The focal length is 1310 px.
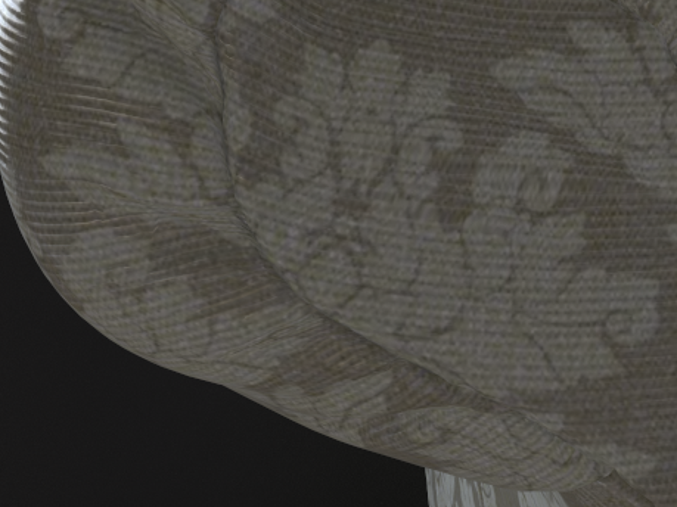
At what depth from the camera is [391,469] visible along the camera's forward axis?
2.03m

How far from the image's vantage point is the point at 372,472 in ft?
6.63

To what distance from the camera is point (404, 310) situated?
36cm

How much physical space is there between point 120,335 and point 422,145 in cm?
10

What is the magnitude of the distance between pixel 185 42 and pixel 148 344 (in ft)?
0.27

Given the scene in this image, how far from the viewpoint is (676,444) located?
365 mm

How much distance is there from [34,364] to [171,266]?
168 centimetres

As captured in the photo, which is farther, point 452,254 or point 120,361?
point 120,361

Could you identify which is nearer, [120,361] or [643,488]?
[643,488]

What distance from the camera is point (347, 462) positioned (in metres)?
2.02

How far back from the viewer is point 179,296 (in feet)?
1.17

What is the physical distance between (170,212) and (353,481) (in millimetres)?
1706

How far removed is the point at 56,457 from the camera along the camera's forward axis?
1.98m

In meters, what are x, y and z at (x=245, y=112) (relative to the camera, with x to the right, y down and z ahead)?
(-0.02, -0.04, 0.35)

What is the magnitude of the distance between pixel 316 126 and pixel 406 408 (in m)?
0.08

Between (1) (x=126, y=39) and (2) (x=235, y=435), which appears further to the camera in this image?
(2) (x=235, y=435)

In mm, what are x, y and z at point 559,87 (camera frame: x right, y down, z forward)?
(62, -47, 363)

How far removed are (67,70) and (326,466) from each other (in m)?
1.70

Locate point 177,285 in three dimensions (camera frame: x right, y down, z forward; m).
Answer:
(-0.04, 0.01, 0.36)

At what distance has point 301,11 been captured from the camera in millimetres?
353

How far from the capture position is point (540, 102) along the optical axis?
14.2 inches
